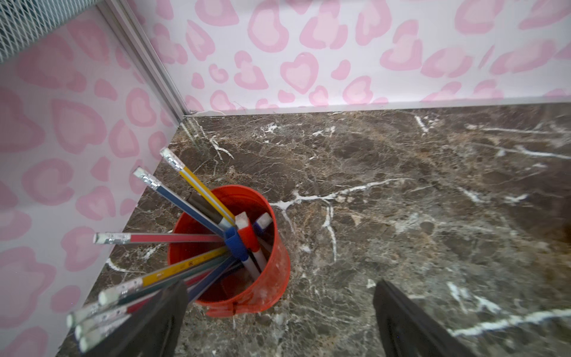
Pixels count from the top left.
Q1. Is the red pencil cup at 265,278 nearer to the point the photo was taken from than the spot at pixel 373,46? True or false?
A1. True

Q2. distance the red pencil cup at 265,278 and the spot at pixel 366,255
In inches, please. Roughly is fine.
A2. 6in

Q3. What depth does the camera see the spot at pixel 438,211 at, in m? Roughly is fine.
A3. 0.26m

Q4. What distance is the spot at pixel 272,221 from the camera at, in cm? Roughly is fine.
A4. 18cm

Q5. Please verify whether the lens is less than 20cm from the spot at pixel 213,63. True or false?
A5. False

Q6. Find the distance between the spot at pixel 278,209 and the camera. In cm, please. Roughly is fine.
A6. 30cm

